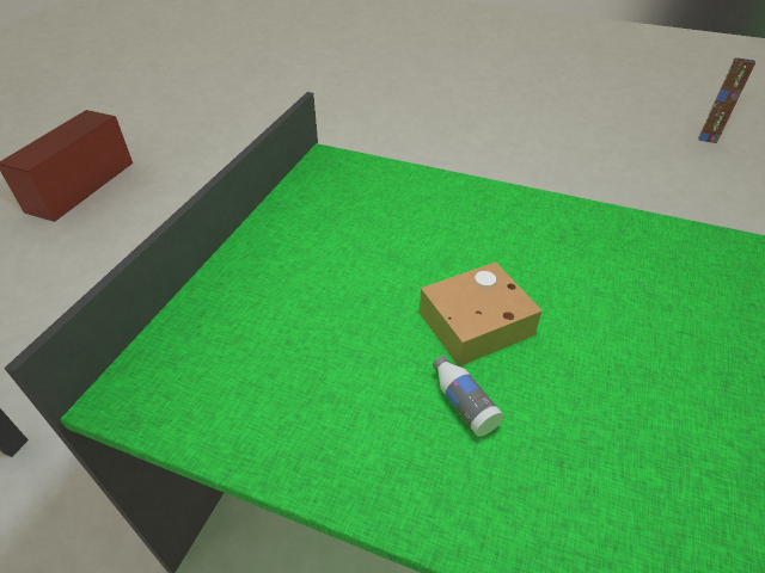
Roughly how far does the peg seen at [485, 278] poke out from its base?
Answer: 0.009 m
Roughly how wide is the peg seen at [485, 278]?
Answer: 0.042 m
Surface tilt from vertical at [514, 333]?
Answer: 0 degrees
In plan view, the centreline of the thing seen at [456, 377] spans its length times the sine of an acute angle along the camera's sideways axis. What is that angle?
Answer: 30 degrees
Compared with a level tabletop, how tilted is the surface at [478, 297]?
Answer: 0 degrees
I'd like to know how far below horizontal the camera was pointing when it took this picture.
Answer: 44 degrees
